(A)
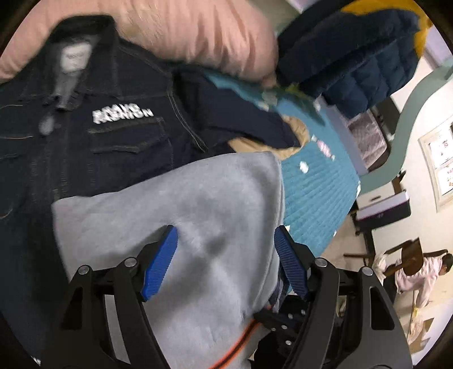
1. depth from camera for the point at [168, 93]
~10.6 inches
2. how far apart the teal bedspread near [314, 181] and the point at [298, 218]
~6.7 inches
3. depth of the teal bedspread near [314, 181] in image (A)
~18.6 inches
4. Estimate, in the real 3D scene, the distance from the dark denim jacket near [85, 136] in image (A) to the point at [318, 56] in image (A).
~19.2 inches
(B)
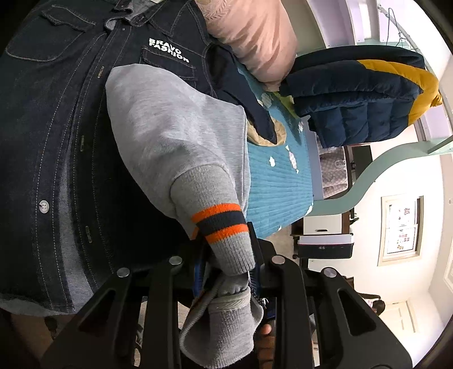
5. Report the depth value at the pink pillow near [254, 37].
~13.4 inches
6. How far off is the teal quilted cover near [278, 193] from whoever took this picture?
~23.4 inches
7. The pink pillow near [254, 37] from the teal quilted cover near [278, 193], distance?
~20.0 inches
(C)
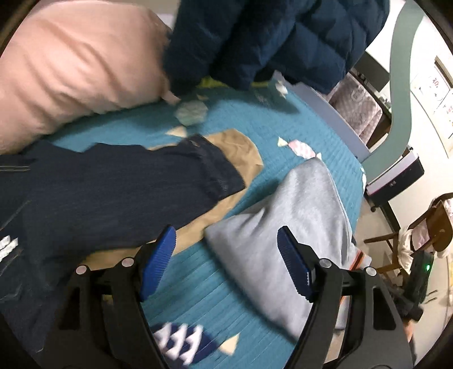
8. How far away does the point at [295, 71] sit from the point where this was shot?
~13.3 inches
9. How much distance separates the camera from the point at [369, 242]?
~44.2 inches
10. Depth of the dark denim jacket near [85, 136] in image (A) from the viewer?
~6.4 inches
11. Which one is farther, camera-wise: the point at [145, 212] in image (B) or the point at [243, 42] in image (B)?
The point at [243, 42] in image (B)
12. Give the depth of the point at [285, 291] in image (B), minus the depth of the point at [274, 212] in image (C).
-5.3 inches
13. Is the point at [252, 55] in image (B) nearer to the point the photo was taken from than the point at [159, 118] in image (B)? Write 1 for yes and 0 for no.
0
